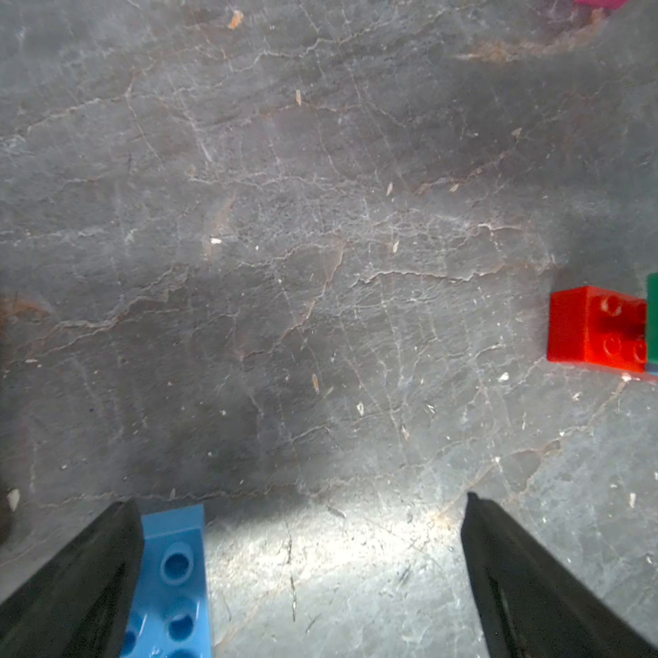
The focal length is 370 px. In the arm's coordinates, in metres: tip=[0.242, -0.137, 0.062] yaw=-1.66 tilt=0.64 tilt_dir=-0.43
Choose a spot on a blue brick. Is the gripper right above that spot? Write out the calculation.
Blue brick: pixel (168, 629)
Spot straight below the gripper: (266, 478)
Error right in the picture ≈ -0.033 m
Error up in the picture ≈ -0.034 m
Picture right, in the arm's axes = (cos(yaw), sin(yaw)) = (cos(-1.66), sin(-1.66)) = (-0.089, -0.996)
Picture up, in the arm's axes = (-sin(yaw), cos(yaw)) = (0.996, -0.089)
Move = error right × picture right + error up × picture up = -0.033 × (-0.089, -0.996) + (-0.034) × (0.996, -0.089) = (-0.031, 0.036) m
New position = tip + move = (0.242, -0.137) + (-0.031, 0.036) = (0.211, -0.101) m
Distance to move = √((-0.031)² + 0.036²) = 0.048 m
Lined up (within 0.02 m)? 0.048 ≥ 0.02, so no
